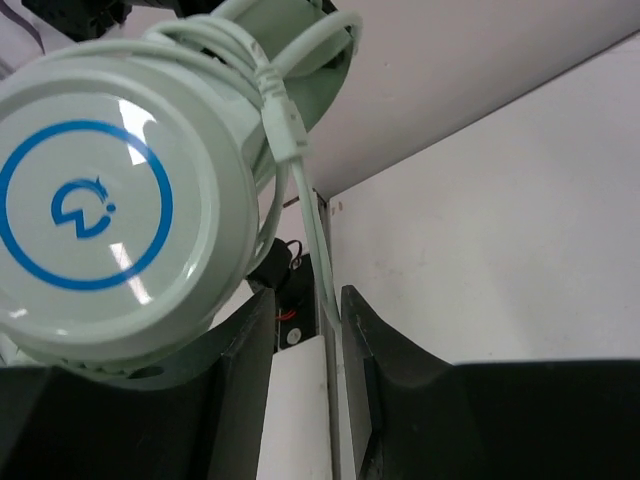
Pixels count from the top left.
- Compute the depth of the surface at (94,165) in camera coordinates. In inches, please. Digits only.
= 4.4
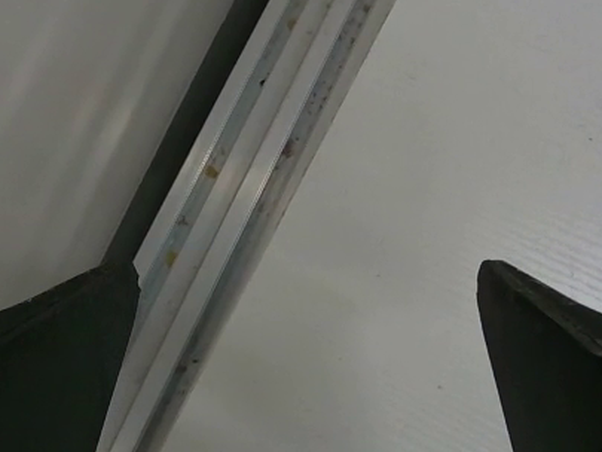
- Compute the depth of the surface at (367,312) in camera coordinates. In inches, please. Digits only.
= 9.3
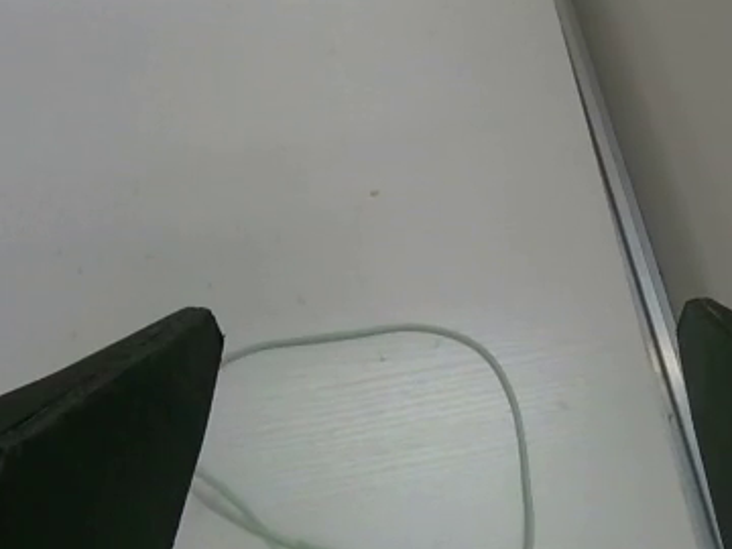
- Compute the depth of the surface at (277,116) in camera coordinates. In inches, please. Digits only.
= 23.7
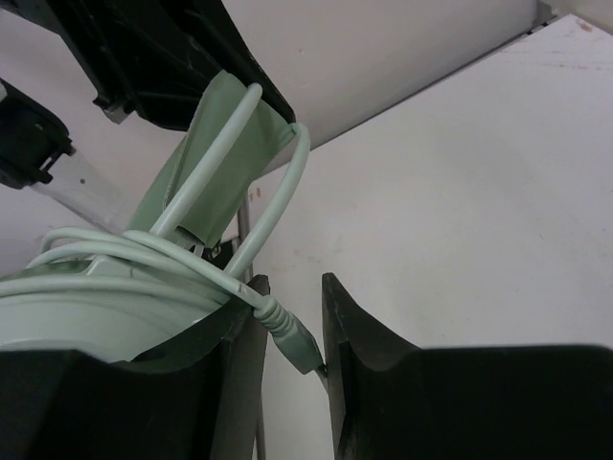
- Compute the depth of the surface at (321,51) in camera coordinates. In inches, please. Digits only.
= 29.2
